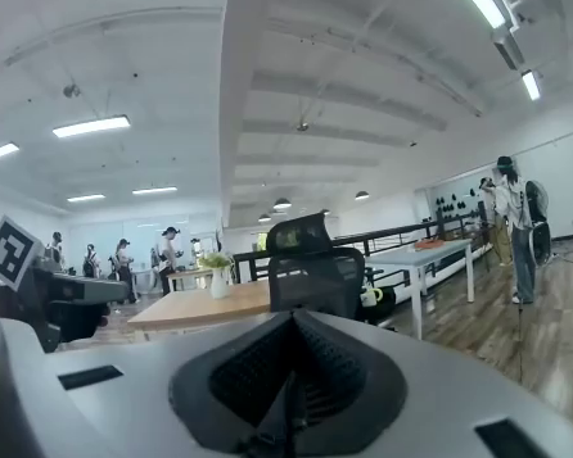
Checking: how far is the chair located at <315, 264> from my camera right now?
852 mm, roughly.
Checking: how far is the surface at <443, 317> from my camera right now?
1679 mm, roughly.
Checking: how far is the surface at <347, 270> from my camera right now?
756 mm, roughly.
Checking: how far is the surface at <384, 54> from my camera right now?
1907 mm, roughly.
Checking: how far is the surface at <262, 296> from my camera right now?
1154 mm, roughly.
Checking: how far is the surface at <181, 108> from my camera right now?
2903 mm, roughly.
